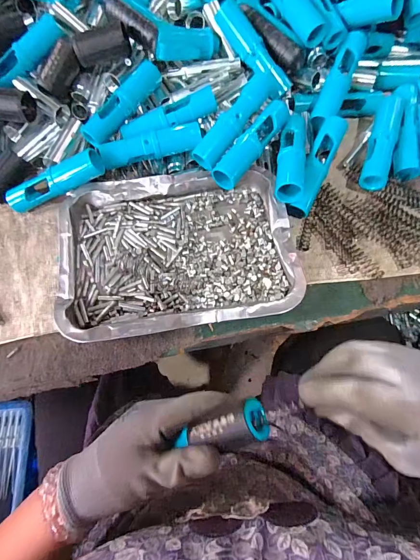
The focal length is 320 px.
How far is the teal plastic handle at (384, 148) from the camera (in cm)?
39.7
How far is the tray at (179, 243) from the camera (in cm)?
35.6
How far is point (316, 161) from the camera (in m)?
0.367
